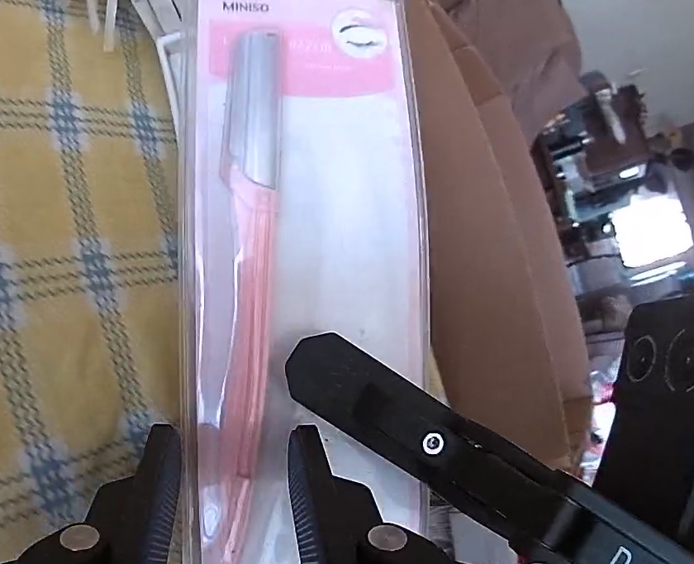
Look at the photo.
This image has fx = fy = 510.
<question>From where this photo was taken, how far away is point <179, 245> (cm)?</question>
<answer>It's 15.0 cm away.</answer>
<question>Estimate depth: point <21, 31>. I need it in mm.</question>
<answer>That's 116 mm.</answer>
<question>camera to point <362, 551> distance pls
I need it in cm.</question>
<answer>Looks like 8.0 cm.</answer>
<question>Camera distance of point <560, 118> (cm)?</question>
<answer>Looks like 232.5 cm.</answer>
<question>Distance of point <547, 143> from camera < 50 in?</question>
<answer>Nope.</answer>
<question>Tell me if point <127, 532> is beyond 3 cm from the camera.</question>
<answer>Yep.</answer>
